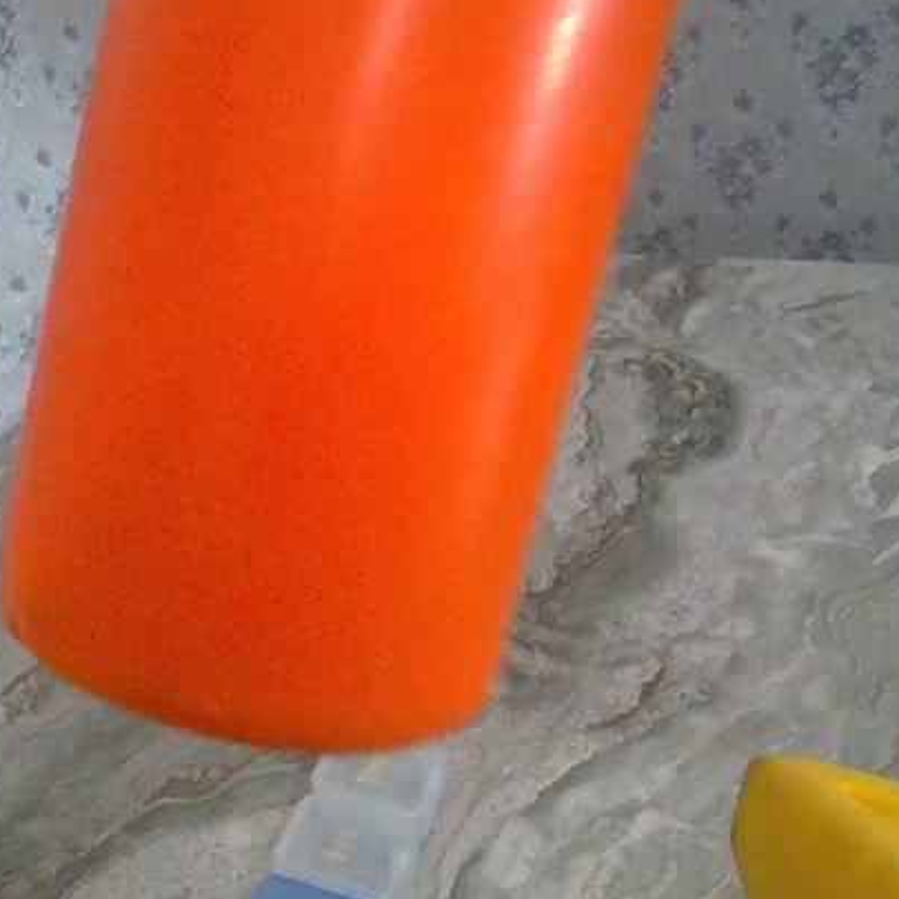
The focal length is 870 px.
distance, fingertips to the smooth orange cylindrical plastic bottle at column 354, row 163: 0.065m
